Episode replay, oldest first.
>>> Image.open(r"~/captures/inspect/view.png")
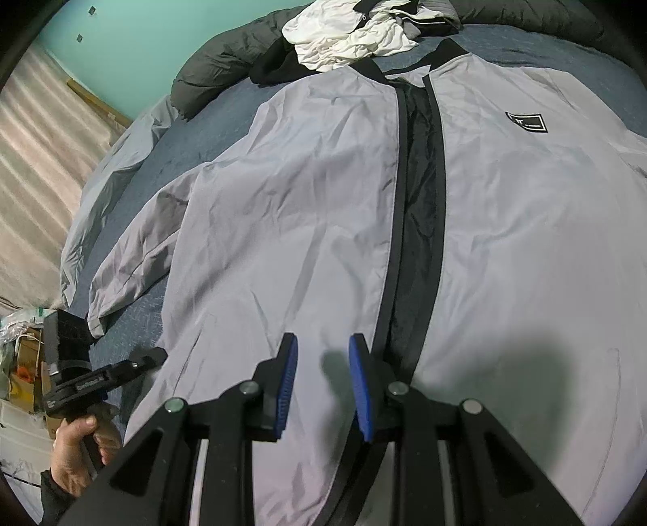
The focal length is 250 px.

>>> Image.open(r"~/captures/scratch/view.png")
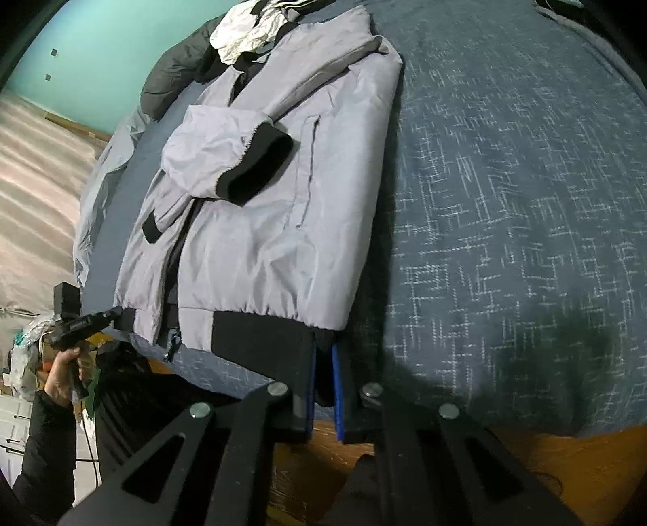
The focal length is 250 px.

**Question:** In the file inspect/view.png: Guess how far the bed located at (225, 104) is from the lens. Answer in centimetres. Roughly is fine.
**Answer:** 58cm

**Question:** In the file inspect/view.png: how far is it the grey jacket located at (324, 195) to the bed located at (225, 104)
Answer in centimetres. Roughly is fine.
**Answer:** 66cm

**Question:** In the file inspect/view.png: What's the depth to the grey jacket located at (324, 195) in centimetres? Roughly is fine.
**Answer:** 20cm

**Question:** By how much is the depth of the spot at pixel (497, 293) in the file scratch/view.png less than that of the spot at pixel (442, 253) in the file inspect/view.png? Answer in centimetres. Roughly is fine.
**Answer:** 4cm

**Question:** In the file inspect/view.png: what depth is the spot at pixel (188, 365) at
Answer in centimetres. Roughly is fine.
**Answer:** 19cm

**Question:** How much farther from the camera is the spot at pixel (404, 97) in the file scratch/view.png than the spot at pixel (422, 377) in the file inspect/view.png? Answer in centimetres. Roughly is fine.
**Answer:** 6cm

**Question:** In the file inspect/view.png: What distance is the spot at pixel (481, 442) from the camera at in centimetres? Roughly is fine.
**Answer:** 5cm

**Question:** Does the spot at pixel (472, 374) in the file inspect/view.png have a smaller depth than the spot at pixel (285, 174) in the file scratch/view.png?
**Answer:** yes

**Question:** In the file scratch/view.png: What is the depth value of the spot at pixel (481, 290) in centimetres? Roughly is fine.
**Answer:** 12cm

